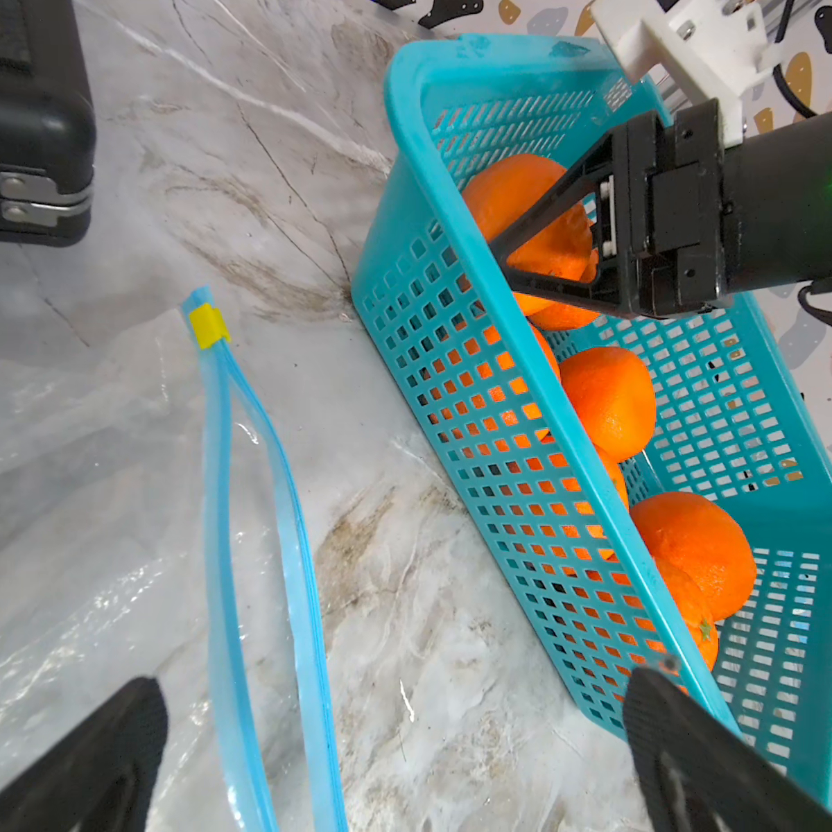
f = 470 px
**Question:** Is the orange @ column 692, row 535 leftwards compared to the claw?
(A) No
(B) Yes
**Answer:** (A) No

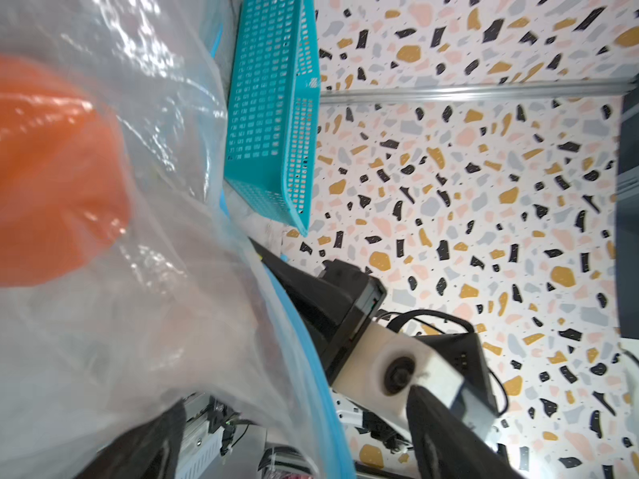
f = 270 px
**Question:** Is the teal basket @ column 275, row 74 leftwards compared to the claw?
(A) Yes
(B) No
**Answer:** (A) Yes

